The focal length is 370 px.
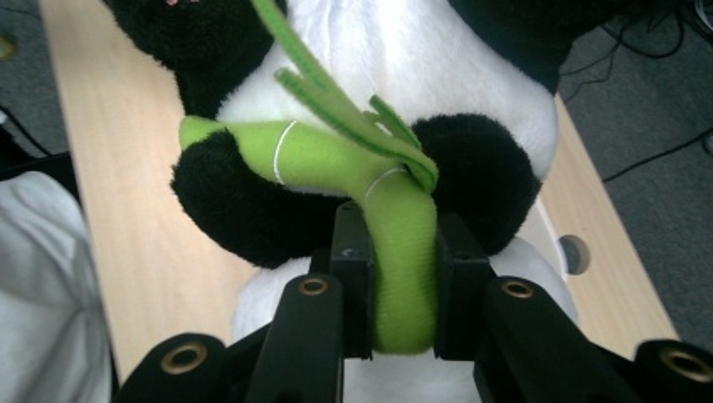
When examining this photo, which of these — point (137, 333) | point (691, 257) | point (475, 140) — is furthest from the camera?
point (691, 257)

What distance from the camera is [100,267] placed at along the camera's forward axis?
375 millimetres

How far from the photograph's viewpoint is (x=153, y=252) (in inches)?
15.19

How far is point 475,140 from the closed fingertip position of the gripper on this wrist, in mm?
49

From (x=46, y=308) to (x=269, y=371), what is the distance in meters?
0.488

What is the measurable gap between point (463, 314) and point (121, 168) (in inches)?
17.05

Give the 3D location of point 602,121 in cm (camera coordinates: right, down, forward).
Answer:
(89.3, -29.2, 130.4)

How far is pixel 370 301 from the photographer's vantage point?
79 mm

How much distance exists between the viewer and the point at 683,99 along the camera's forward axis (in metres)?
1.375

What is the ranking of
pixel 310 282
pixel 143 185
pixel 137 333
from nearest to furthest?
1. pixel 310 282
2. pixel 137 333
3. pixel 143 185

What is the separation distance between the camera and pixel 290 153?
0.123 m

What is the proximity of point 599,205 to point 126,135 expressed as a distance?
0.590m

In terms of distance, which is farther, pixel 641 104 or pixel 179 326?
pixel 641 104

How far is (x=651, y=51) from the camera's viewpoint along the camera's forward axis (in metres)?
1.409

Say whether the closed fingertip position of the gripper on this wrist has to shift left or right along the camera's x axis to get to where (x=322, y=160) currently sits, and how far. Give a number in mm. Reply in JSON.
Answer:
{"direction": "left", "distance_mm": 19}

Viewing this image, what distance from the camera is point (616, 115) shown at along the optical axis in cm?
132.0

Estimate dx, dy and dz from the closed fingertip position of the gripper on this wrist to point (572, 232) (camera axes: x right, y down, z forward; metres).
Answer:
(0.268, 0.030, 0.350)

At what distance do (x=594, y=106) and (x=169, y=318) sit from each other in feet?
4.897

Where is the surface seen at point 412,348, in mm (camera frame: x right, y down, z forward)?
(13, 33, 83)

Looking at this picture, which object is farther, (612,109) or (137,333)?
(612,109)

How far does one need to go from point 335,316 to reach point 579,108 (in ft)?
5.003

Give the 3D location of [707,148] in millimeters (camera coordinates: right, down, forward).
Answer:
(1293, -199, 1333)

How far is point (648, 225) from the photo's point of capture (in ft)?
4.066

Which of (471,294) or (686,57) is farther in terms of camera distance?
(686,57)

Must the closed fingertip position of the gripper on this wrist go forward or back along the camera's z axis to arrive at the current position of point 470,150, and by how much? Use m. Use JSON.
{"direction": "forward", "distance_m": 0.018}

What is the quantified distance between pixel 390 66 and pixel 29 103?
1349 millimetres

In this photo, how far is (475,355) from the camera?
0.080 m
